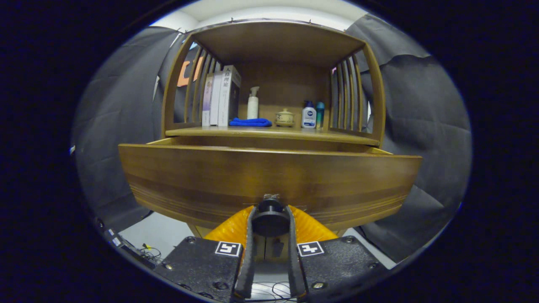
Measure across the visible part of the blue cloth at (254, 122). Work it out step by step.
Real size ≈ 14.4 cm
Edges: (230, 122), (271, 122)
Size in pixels = 271 - 230 = 41 px
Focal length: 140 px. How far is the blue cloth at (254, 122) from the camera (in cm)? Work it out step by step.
Depth = focal length * real size / size in pixels = 140 * 14.4 / 41 = 49.2 cm
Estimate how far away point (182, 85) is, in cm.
70.8
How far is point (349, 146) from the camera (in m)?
0.30
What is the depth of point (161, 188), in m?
0.14
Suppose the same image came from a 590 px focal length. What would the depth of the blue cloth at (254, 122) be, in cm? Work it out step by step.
Depth = focal length * real size / size in pixels = 590 * 14.4 / 41 = 207.2 cm
